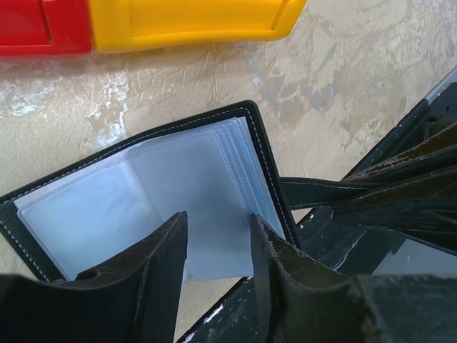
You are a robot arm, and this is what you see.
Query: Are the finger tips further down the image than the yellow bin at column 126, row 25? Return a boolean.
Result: True.
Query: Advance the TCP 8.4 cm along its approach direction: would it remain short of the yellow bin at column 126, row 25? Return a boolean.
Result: False
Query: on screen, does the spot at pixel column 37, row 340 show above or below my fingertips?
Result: In the picture, the spot at pixel column 37, row 340 is below the fingertips.
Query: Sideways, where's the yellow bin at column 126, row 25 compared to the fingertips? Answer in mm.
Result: It's 38 mm left.
